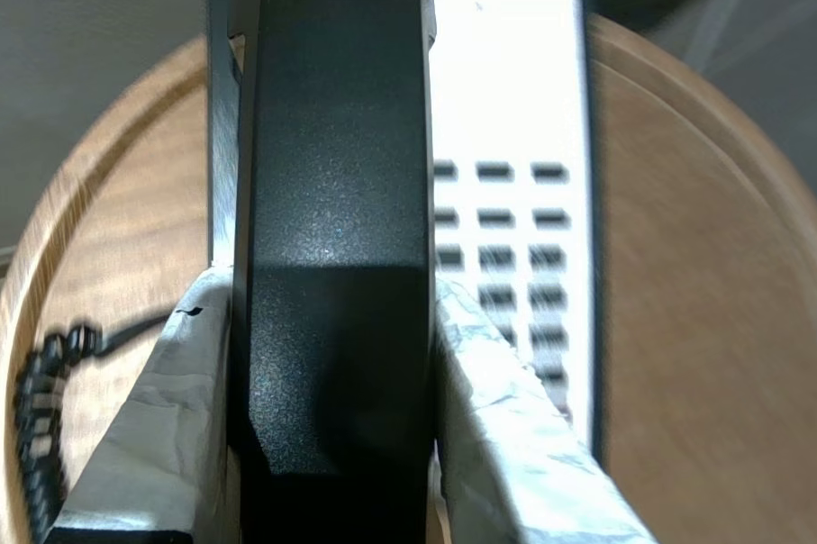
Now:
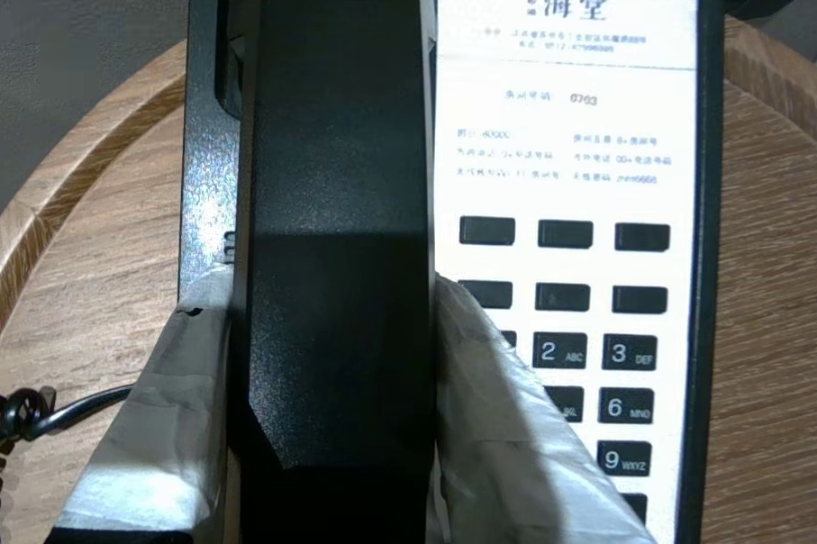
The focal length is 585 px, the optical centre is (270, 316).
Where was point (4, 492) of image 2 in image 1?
[64, 413]
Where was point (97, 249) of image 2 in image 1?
[130, 210]
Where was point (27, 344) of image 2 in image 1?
[76, 289]
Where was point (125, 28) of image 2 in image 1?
[118, 41]
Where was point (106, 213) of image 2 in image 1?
[136, 180]
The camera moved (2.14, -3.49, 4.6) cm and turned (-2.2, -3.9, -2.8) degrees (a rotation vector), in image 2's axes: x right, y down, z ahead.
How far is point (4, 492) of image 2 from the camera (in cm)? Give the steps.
Same point in image 1: (64, 413)
Lens distortion: small
With the camera's turn undone = (64, 413) rotated by (2.2, 3.9, 2.8) degrees = (105, 379)
Shift in y = 379 - 492 = -113 px
Pixels from centre = 379 - 316 = 63 px
Depth = (focal length * move down - pixels from centre * move ahead) / shift = (585 * (-3.49) - 63 * 4.6) / (-113) = (-2041.65 - 289.8) / (-113) = -2331.45 / (-113) = 20.6 cm
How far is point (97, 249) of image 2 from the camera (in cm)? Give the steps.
Same point in image 1: (130, 210)
Lens distortion: small
With the camera's turn undone = (130, 210) rotated by (2.2, 3.9, 2.8) degrees = (176, 182)
Shift in x = 176 - 97 = 79 px
Pixels from centre = 176 - 270 = -94 px
Depth = (focal length * move right - pixels from centre * move ahead) / shift = (585 * 2.14 - (-94) * 4.6) / 79 = (1251.9 - (-432.4)) / 79 = 1684.3 / 79 = 21.3 cm
